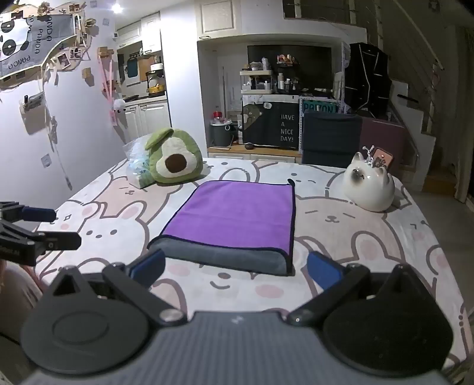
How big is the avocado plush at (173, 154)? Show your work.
Real span ≈ 17.0 cm
Endpoints: (149, 160), (199, 149)
Span in the image = √((199 - 149)² + (160 - 149)²) = 51 px
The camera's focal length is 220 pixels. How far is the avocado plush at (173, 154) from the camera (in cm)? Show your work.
Depth = focal length · real span / span in the image = 220 · 17.0 / 51 = 73.3 cm
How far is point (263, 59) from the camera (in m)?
1.914
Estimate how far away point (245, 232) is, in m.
0.485
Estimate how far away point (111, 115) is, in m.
1.141
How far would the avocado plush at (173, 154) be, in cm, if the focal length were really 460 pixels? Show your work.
Depth = focal length · real span / span in the image = 460 · 17.0 / 51 = 153.3 cm
